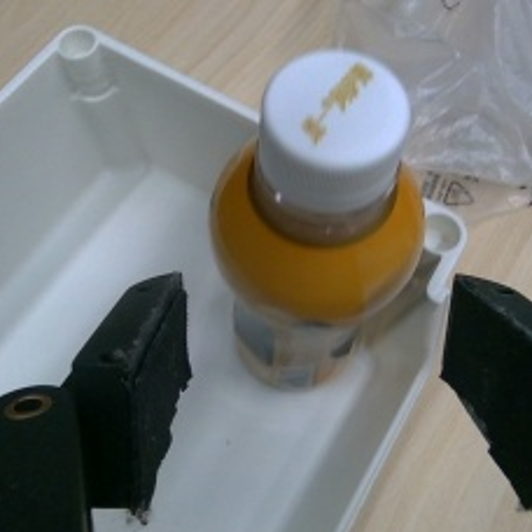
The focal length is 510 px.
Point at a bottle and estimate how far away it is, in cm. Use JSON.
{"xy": [316, 199], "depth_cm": 10.2}
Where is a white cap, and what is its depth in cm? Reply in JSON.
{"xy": [337, 106], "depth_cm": 9.7}
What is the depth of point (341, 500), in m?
0.208
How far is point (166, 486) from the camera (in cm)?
22.9
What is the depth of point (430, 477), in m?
0.231
